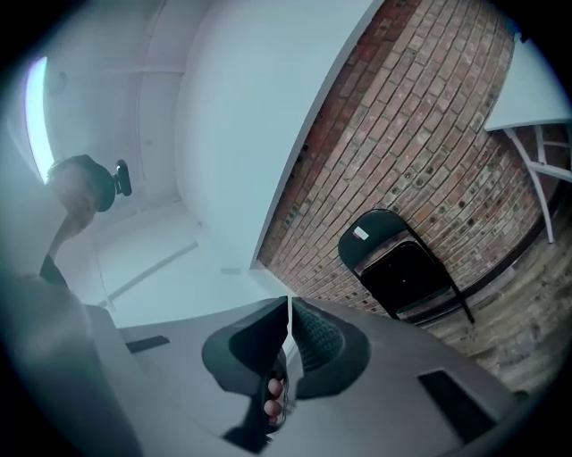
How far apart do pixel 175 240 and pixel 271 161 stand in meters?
1.52

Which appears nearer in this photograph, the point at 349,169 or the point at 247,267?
the point at 349,169

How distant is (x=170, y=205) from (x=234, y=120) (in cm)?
171.9

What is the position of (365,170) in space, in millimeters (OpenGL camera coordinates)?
(368, 291, -555)

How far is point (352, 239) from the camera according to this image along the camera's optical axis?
706 mm

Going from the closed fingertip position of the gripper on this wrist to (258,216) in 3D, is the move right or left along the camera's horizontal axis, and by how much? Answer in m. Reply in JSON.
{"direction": "left", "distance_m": 0.195}

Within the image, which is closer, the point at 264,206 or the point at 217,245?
the point at 264,206

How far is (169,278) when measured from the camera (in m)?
1.07

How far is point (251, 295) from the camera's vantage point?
127.1 cm

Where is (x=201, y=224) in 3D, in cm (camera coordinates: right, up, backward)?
(-115.2, 9.0, -160.9)

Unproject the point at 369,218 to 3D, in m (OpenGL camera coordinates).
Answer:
(0.401, 0.065, -0.606)

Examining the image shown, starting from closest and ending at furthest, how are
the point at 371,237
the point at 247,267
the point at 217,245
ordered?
1. the point at 371,237
2. the point at 247,267
3. the point at 217,245

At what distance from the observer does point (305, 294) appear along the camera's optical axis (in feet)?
4.13

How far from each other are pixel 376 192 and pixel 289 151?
466 mm

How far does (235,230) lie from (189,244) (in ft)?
2.46

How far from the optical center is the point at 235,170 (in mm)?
839

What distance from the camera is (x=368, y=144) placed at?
0.50 metres

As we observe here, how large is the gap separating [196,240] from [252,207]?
1067 mm

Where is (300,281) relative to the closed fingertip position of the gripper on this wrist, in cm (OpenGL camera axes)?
(12.3, -41.7, -110.1)

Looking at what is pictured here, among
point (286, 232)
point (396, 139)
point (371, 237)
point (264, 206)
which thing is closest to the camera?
point (396, 139)

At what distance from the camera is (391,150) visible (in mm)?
454

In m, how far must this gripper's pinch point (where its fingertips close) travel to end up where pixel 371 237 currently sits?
0.68

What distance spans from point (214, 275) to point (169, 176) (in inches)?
59.73

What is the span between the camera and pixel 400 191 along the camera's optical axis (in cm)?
50.2

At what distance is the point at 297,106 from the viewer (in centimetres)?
46.3

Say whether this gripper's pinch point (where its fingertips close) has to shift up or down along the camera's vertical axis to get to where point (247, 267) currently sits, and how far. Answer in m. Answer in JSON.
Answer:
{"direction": "down", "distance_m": 0.329}

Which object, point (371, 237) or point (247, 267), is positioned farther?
point (247, 267)
